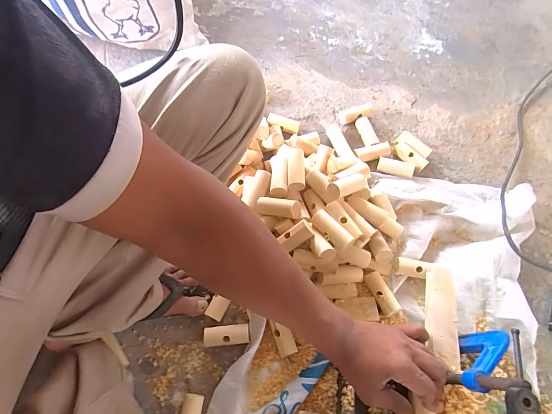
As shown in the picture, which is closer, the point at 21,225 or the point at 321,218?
the point at 21,225

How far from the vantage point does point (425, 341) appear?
39.4cm

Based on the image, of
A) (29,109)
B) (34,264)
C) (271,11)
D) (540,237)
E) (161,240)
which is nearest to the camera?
(29,109)

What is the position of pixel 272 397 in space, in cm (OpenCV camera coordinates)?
(-0.6, 29.8, 49.7)

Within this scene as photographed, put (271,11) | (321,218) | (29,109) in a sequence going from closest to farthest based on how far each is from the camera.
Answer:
1. (29,109)
2. (321,218)
3. (271,11)

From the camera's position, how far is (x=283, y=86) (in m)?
0.801

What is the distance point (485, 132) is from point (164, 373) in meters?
0.830

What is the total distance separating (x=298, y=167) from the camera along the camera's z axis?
0.570 meters

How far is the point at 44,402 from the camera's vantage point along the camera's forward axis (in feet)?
1.279

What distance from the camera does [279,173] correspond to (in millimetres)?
586

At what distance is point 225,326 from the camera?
1.774 ft

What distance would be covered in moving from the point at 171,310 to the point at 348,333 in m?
0.302

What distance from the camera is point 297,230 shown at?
51.3cm

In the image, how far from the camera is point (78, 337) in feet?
1.522

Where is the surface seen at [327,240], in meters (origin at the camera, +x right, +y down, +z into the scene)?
(0.084, 0.055, 0.514)

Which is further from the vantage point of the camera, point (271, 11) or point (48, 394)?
point (271, 11)

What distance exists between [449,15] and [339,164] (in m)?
0.689

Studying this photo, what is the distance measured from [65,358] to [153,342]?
0.425ft

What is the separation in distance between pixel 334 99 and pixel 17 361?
0.745 m

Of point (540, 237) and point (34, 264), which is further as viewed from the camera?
point (540, 237)

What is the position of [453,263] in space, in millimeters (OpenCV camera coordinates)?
(325, 104, 579)

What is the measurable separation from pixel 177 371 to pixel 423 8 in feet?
3.700

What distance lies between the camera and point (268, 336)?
0.546 meters
